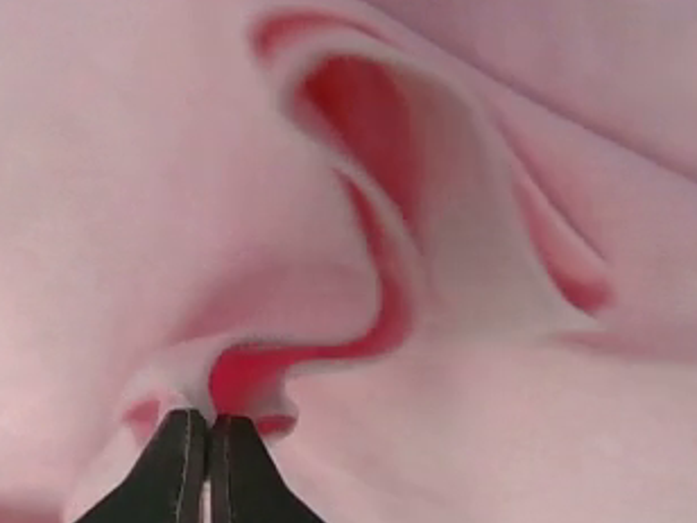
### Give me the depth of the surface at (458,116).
0.15 m

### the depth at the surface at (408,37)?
0.15 m

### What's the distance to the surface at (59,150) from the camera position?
0.18 m

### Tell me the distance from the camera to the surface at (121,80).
0.17 m

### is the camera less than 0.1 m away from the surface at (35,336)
no

